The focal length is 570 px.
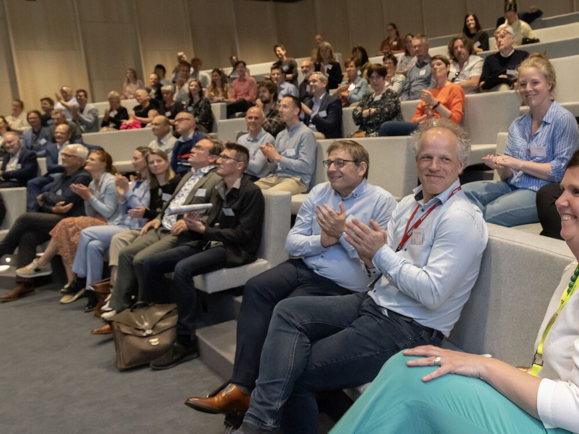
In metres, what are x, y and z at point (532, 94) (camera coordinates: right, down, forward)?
(1.11, -0.56, 2.54)

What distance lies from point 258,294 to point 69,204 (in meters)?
3.12

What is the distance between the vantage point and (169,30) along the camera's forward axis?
13.2 meters

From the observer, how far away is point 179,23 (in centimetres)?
1335

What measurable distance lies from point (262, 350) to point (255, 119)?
276 cm

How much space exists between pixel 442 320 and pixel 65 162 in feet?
13.3

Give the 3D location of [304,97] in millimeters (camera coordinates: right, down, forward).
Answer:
(170, -1325, 6330)

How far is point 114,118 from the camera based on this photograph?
802cm

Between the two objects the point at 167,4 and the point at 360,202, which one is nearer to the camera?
the point at 360,202

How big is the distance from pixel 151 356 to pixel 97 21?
10787mm

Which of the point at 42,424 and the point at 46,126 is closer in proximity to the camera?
the point at 42,424

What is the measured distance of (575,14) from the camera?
24.2 ft

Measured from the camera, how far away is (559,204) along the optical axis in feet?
4.07

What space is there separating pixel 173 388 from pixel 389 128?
2.52 m

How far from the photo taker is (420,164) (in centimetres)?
191

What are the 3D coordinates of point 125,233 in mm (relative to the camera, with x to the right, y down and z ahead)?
(-1149, 114, 4135)

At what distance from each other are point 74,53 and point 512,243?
11.9 m

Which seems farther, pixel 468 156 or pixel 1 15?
pixel 1 15

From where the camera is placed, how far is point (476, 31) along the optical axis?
22.2 ft

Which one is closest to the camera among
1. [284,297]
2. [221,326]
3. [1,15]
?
[284,297]

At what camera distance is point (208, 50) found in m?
13.8

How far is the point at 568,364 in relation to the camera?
1.15 metres

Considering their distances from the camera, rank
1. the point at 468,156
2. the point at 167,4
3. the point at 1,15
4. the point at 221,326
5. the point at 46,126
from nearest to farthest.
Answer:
the point at 468,156 < the point at 221,326 < the point at 46,126 < the point at 1,15 < the point at 167,4
